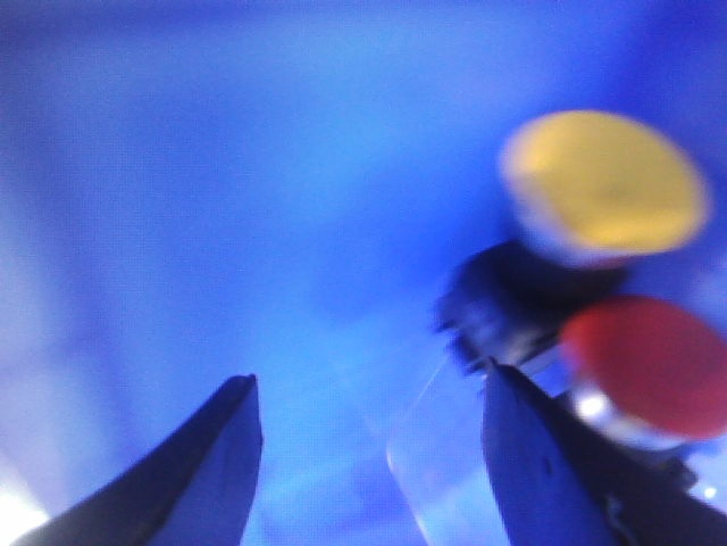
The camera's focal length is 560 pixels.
[request] Teleop check — nudging the hand 0.6 in forward, would it still be short of the yellow round cap? Answer yes or no.
[reply] Yes
[request] The yellow round cap: lateral and vertical shift needed to align the TCP in inches? Answer in a sentence.
[reply] Lining up the fingers on the yellow round cap means moving them 2.3 in to the right and 1.5 in up.
[request] Is the gripper's aim off the red button by no more than 2 in? Answer yes or no.
[reply] No
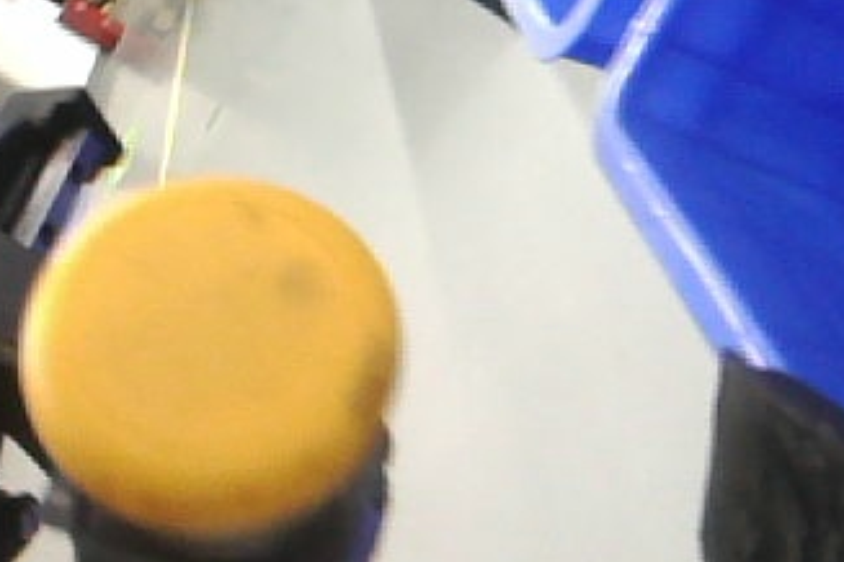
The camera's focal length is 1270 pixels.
[request] The yellow round cap: lateral and vertical shift needed to align the TCP in inches? Answer in a sentence.
[reply] Lining up the fingers on the yellow round cap means moving them 0.4 in to the left and 0.4 in up.
